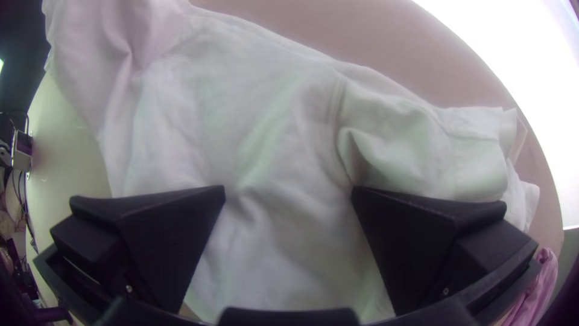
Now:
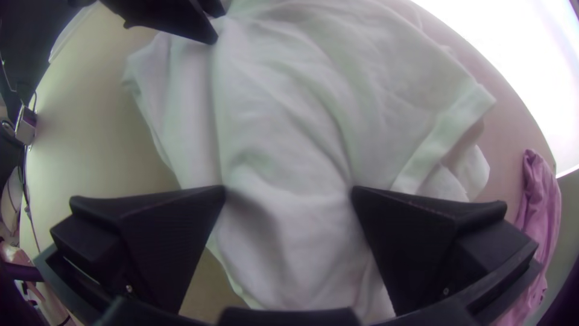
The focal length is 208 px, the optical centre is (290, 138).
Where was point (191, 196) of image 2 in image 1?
on the gripper
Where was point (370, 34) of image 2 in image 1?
hidden
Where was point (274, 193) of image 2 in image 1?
moved
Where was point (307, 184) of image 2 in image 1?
moved
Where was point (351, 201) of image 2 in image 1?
moved
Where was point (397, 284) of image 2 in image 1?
on the gripper
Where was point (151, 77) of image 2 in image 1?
hidden
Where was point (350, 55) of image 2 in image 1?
hidden
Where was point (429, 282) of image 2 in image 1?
on the gripper
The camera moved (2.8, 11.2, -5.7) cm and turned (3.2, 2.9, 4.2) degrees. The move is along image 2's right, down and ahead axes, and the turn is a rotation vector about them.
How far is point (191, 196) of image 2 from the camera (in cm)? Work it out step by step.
In image 1: it moves with the camera, so can't triangulate
Estimated depth: about 7.3 cm
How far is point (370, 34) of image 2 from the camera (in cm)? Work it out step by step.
In image 1: hidden, so can't triangulate
Estimated depth: about 13.5 cm
